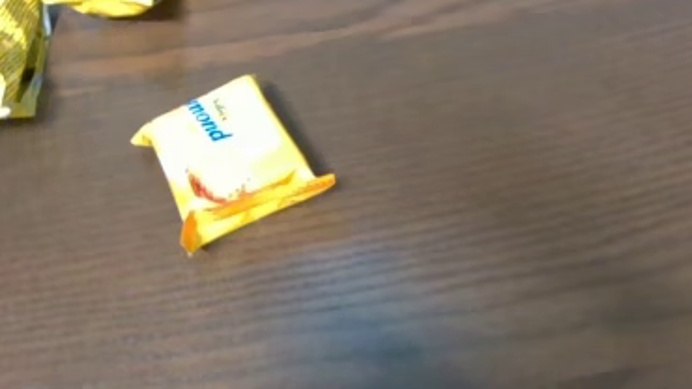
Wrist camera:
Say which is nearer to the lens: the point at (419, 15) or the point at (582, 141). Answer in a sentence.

Comparing the point at (419, 15) and the point at (582, 141), the smaller distance from the camera belongs to the point at (582, 141).

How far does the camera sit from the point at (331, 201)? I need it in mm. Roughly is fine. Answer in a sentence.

In this image, the depth of the point at (331, 201) is roughly 245 millimetres.

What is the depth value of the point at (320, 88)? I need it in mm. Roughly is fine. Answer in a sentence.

The picture puts the point at (320, 88) at a depth of 284 millimetres.

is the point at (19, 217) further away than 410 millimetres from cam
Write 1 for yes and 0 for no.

0

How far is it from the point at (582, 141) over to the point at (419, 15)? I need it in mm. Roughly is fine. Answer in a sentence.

The straight-line distance between the point at (582, 141) and the point at (419, 15) is 107 millimetres.

